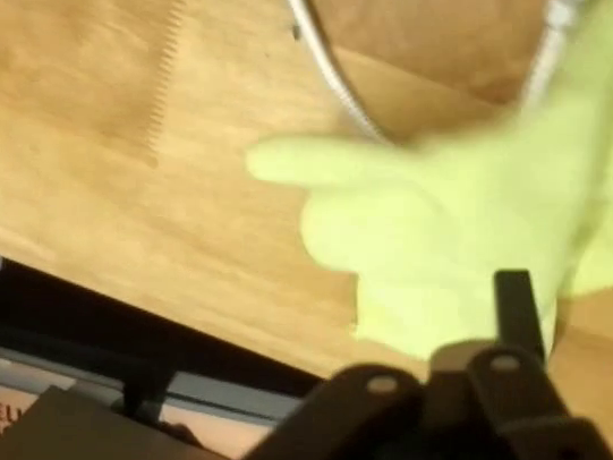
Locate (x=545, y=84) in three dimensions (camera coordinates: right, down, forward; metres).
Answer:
(0.088, -0.054, 0.296)

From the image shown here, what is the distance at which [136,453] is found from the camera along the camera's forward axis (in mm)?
857

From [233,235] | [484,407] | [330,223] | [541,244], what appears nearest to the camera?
[484,407]

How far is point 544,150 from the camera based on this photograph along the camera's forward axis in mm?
300

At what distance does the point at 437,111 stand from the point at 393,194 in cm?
3.7

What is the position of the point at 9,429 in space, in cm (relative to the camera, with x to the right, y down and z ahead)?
(-27.0, 18.6, 84.3)

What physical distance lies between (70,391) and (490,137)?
69.7cm

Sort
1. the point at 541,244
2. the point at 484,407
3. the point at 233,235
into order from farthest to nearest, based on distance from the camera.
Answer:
the point at 233,235, the point at 541,244, the point at 484,407

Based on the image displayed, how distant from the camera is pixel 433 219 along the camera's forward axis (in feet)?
1.083

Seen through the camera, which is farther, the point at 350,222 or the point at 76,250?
the point at 76,250

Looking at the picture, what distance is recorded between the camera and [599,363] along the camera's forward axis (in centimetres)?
35.3

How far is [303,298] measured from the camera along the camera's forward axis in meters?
0.381

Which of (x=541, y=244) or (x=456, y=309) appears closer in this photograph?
(x=541, y=244)

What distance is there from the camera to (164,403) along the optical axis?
894mm

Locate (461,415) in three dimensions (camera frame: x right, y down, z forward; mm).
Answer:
(23, 27, 120)

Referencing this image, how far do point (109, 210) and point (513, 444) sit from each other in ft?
1.030

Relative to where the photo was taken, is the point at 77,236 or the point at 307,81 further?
the point at 77,236

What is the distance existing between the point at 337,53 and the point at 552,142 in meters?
0.092

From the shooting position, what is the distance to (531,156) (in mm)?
302

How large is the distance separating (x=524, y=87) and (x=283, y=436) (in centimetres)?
23.1

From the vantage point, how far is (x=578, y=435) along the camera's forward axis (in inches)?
3.81

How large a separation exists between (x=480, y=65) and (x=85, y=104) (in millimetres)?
167

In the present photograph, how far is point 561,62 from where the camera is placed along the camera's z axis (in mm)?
291
